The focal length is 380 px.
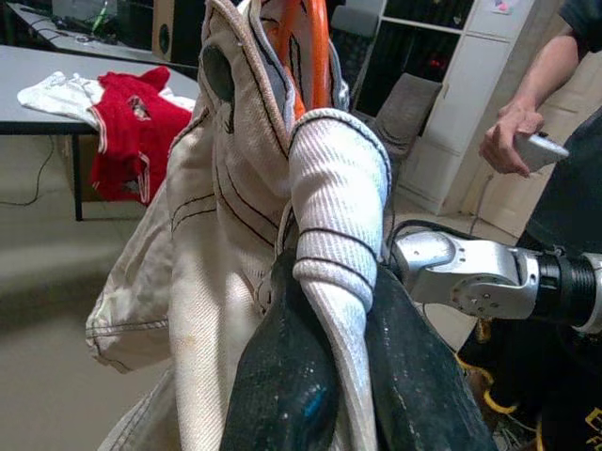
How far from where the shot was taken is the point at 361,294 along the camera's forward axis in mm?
61

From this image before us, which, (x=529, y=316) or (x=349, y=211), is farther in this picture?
(x=529, y=316)

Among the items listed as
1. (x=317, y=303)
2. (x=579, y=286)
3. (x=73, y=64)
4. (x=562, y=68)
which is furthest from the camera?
(x=73, y=64)

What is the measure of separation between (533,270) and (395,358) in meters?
0.316

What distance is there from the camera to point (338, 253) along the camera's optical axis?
6.1cm

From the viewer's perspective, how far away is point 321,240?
63mm

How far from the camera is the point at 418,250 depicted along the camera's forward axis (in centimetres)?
33.1

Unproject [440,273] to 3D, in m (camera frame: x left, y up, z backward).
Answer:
(-0.114, -0.041, -0.322)

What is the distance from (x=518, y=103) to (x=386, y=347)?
72.1 centimetres

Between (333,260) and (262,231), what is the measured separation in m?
0.075

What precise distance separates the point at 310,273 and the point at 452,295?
309 millimetres

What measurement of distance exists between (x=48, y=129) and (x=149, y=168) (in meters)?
0.187

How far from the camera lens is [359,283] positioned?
0.060 metres

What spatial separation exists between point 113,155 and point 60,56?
1.789 feet

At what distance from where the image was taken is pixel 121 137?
0.730m

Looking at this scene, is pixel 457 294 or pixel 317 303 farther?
pixel 457 294

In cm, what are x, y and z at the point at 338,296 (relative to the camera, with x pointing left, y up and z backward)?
(-0.5, -1.1, -5.9)

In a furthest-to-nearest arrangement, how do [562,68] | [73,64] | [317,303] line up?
[73,64], [562,68], [317,303]

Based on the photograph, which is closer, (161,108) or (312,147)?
(312,147)

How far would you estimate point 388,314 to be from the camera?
0.067 m

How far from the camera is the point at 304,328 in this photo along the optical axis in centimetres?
6.2

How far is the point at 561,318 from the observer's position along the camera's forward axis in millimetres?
323

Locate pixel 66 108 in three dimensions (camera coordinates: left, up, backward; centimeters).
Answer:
(45.4, 22.4, -71.6)
